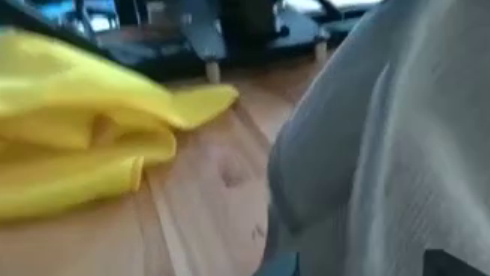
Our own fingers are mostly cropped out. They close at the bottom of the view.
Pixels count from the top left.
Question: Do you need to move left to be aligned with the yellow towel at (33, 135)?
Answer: Yes.

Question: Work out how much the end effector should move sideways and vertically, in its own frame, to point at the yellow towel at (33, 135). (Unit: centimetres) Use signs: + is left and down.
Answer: [19.6, 2.4]

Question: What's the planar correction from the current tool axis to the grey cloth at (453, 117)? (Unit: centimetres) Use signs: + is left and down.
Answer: [-2.7, -2.6]

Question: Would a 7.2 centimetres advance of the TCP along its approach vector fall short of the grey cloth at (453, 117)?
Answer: No.

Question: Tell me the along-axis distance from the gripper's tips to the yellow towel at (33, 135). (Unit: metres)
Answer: 0.213

